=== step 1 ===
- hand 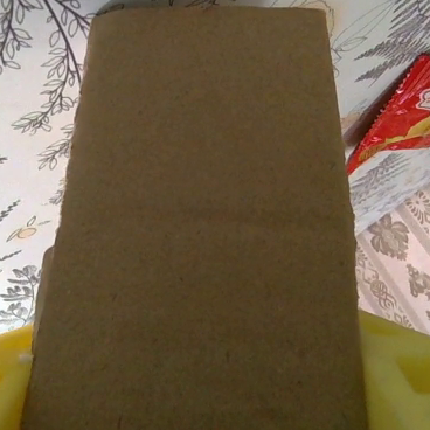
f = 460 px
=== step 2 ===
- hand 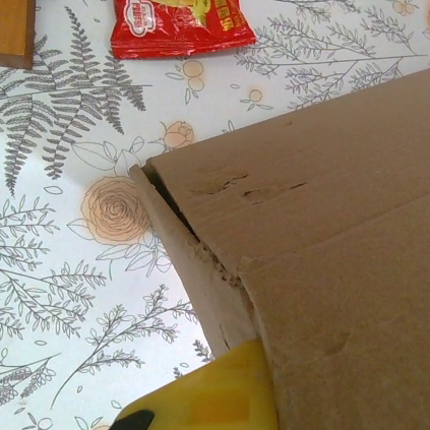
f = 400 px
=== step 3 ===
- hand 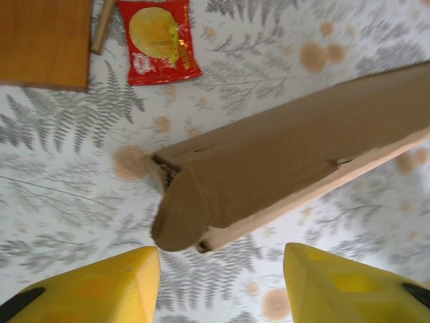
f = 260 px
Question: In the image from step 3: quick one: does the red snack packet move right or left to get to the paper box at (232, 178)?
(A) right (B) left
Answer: A

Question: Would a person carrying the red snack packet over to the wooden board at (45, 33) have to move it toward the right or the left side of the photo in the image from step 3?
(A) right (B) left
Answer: B

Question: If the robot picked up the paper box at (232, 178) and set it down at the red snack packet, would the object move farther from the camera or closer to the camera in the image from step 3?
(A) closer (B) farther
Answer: B

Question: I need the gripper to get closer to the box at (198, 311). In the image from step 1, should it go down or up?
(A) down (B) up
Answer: B

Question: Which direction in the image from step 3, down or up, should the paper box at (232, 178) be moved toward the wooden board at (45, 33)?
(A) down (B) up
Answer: B

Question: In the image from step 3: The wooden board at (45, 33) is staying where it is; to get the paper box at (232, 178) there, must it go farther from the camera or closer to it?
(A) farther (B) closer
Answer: A

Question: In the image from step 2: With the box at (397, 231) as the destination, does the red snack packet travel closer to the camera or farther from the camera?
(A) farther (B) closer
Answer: B

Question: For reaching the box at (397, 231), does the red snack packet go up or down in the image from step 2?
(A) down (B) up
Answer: A

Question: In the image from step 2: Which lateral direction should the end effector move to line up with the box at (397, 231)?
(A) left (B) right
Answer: B

